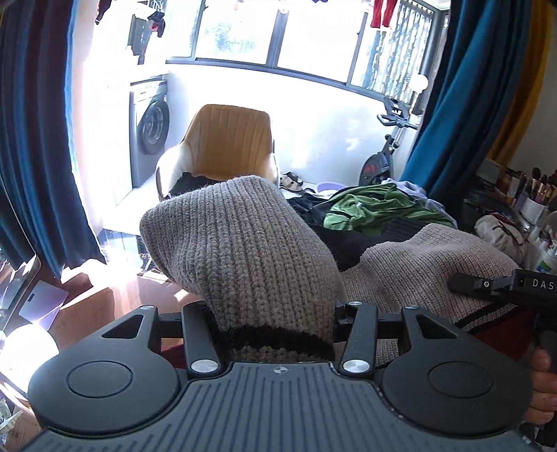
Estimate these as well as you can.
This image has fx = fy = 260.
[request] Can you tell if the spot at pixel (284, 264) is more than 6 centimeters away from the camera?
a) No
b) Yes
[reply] b
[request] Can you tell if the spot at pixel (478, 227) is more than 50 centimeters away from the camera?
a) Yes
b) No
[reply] a
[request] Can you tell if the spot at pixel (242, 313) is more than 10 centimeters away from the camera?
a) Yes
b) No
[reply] b
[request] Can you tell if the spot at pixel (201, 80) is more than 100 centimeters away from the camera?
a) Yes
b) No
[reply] a
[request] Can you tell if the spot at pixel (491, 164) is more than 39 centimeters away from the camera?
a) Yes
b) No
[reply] a
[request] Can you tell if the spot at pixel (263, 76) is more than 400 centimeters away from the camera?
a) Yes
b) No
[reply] b
